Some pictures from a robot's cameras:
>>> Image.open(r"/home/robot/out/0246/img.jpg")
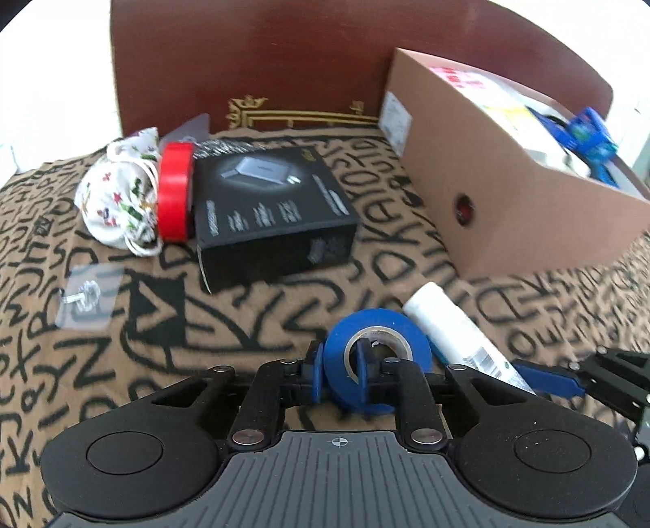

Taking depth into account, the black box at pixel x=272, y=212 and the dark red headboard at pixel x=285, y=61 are 0.25 m apart.
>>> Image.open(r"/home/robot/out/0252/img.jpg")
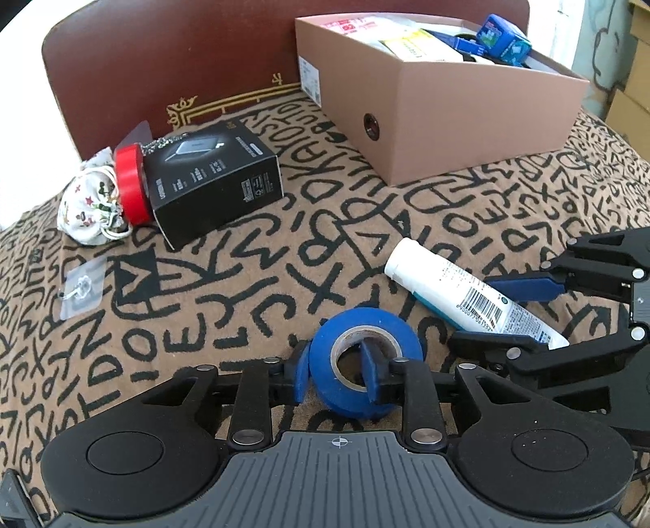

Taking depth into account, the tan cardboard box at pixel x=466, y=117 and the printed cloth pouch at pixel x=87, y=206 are 0.33 m apart.
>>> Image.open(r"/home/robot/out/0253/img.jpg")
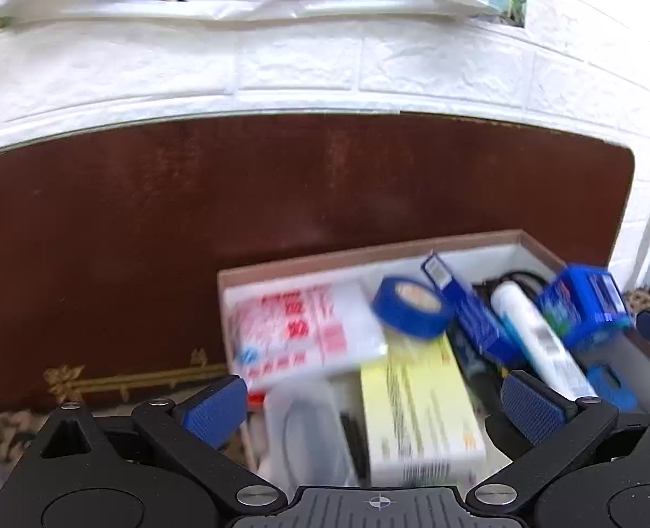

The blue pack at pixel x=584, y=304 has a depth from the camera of 0.25 m.
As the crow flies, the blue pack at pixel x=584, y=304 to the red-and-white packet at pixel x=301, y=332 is 0.20 m.
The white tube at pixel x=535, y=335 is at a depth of 0.26 m.
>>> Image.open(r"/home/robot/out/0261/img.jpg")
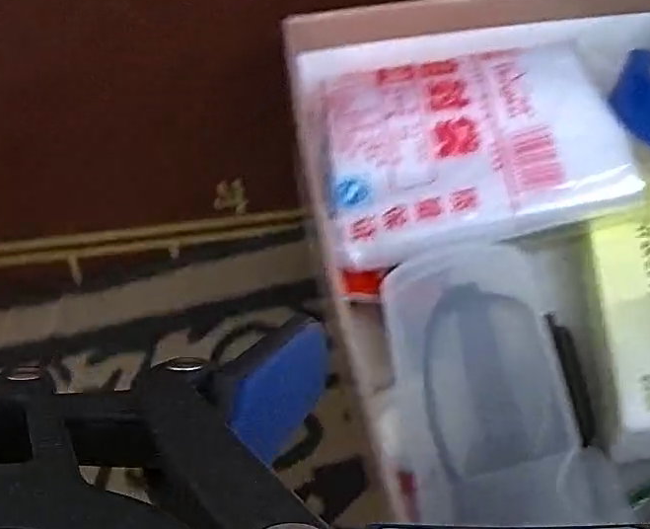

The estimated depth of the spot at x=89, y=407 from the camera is 0.10 m.
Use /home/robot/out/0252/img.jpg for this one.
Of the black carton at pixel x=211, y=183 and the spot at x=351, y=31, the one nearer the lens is the black carton at pixel x=211, y=183.
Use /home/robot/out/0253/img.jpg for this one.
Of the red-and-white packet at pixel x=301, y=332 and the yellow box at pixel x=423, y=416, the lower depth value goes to the yellow box.
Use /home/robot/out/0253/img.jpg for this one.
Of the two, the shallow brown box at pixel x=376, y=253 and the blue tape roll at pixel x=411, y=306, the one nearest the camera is the blue tape roll.
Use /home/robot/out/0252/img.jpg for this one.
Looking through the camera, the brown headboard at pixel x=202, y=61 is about 0.30 m away.
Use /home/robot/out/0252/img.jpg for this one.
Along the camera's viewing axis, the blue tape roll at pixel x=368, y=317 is 0.15 m out.
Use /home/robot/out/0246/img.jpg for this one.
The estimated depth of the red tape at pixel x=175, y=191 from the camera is 0.16 m.
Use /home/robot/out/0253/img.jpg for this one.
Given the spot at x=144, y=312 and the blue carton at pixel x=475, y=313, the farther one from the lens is the spot at x=144, y=312.
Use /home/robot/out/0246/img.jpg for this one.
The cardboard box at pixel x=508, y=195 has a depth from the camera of 0.17 m.
